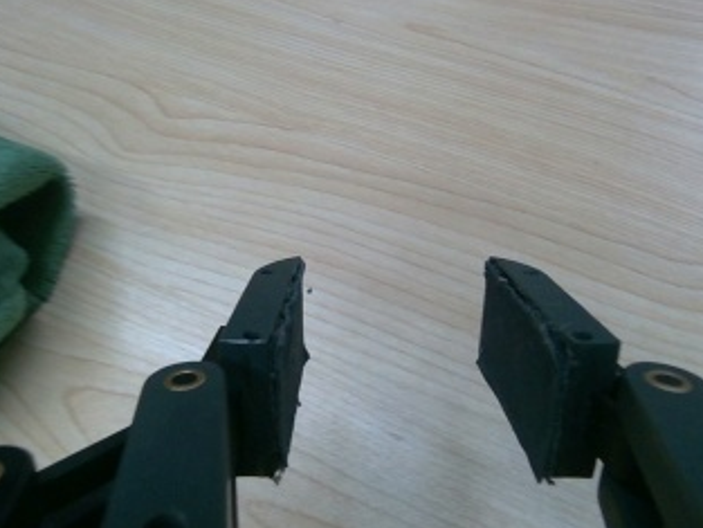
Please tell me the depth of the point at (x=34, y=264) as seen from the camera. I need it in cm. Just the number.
16.9

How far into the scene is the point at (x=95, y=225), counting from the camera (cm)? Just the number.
18.4

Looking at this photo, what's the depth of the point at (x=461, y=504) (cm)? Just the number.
12.5

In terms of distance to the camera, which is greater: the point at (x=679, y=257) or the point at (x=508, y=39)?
point at (x=508, y=39)

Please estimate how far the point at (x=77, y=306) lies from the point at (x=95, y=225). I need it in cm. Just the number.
3.5

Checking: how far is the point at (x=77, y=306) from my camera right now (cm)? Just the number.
16.5

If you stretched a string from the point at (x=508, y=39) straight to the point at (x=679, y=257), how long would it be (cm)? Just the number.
13.5

